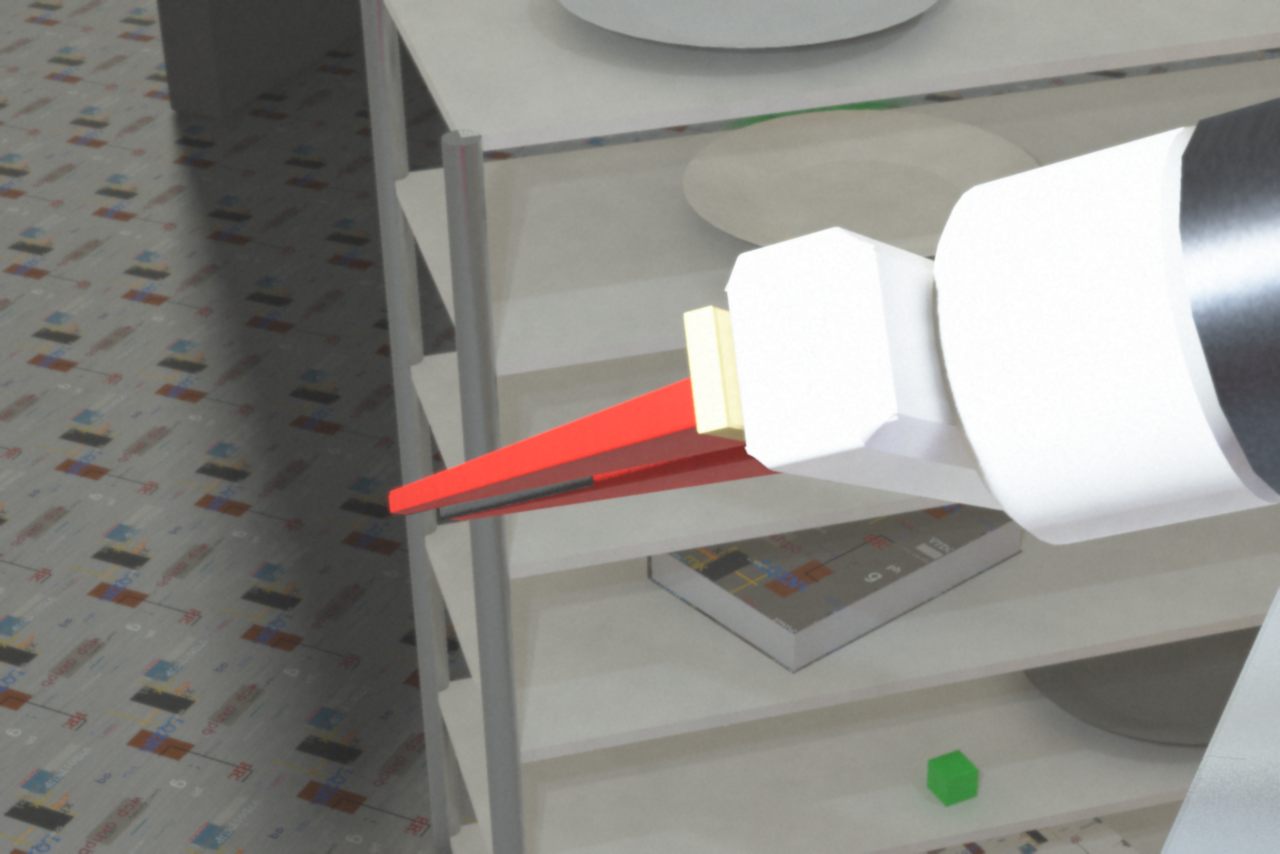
Query: Guess how far pixel (789,225) is from the lens.
[A] 5 ft
[B] 2 ft
Result: [A]
Query: Checking: how far is pixel (22,344) from my camera right now?
[A] 2 ft
[B] 4 ft
[C] 8 ft
[D] 17 ft
Result: [C]
Query: From where this photo was taken, how far away is pixel (195,202)?
[A] 2 ft
[B] 4 ft
[C] 9 ft
[D] 19 ft
Result: [C]
Query: Looking at this photo, what's the depth of pixel (1119,133)?
[A] 5 ft
[B] 1 ft
[C] 3 ft
Result: [A]
Query: Okay, pixel (1019,736) versus pixel (449,496): which one's closer to the camera?
[A] pixel (449,496)
[B] pixel (1019,736)
Result: [A]
